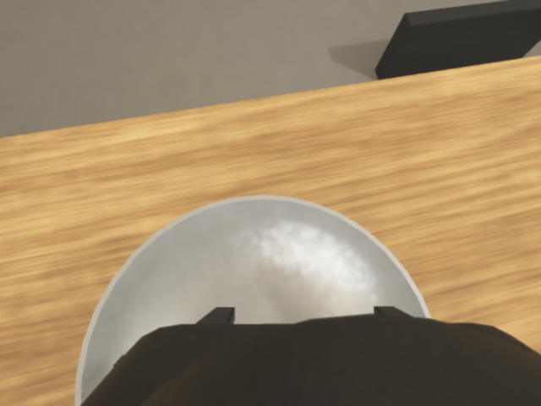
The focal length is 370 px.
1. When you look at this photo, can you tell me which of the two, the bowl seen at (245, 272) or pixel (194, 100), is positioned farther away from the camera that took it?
pixel (194, 100)
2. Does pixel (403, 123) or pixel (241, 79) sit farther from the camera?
pixel (241, 79)
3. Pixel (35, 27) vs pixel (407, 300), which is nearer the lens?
pixel (407, 300)
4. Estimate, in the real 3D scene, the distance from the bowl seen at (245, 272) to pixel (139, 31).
4.5 feet
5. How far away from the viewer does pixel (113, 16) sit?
4.5 feet
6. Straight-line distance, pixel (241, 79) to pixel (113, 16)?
1.8 feet
